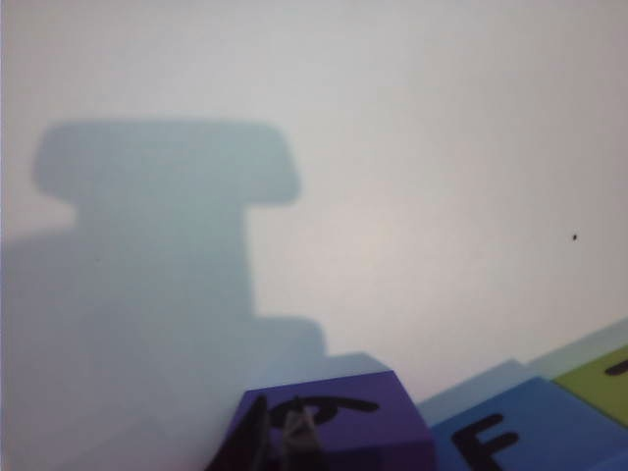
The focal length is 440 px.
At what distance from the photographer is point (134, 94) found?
0.144m

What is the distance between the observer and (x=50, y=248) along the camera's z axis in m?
0.145

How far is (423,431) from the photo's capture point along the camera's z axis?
0.337ft

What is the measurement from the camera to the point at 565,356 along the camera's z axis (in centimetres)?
14.9

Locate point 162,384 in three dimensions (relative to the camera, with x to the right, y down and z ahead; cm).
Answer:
(-5.2, 4.8, 14.6)

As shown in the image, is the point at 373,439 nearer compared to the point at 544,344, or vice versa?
the point at 373,439

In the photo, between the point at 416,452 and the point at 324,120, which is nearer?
the point at 416,452

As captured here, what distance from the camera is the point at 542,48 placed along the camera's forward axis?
14.7 centimetres

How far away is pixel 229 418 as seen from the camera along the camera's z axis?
14.7cm

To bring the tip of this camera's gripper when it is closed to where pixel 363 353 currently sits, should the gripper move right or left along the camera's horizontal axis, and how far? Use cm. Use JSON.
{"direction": "right", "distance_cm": 2.3}

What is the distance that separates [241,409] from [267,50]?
11.5cm

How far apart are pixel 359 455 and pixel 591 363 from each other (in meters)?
0.094

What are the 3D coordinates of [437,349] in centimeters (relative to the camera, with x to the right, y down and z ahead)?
(3.8, 3.8, 14.8)

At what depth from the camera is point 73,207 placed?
0.145m

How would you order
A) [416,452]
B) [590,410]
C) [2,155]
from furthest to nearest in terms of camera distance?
1. [2,155]
2. [590,410]
3. [416,452]

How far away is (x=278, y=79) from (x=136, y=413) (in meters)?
0.118

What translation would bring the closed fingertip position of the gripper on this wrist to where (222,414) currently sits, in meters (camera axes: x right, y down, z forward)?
(-0.024, 0.021, 0.052)

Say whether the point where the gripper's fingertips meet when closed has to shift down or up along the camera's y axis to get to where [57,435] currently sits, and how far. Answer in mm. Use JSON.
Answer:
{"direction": "down", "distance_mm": 27}

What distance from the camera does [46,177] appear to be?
0.144 m

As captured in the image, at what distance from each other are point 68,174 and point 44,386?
6.9 centimetres

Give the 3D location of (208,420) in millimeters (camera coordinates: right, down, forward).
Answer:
(-37, 60, 147)

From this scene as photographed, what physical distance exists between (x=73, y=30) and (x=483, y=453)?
178 mm

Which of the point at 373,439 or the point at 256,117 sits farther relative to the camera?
the point at 256,117

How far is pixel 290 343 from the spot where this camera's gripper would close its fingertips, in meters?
0.052

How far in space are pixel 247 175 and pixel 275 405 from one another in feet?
0.236

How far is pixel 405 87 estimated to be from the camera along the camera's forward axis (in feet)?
0.481

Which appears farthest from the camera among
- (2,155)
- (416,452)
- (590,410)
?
(2,155)
